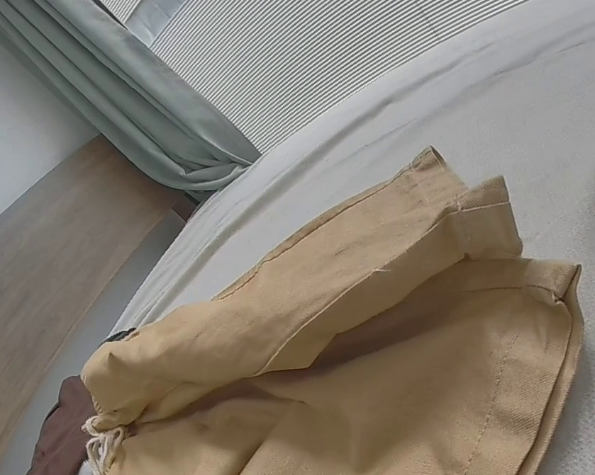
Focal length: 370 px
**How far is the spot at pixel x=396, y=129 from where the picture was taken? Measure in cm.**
45.5 centimetres

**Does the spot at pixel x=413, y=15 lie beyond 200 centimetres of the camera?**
no

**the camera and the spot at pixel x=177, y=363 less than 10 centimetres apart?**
no

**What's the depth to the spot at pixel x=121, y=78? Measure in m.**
1.247 metres

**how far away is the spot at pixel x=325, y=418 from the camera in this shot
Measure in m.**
0.149 metres

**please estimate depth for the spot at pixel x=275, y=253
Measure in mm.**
387 millimetres

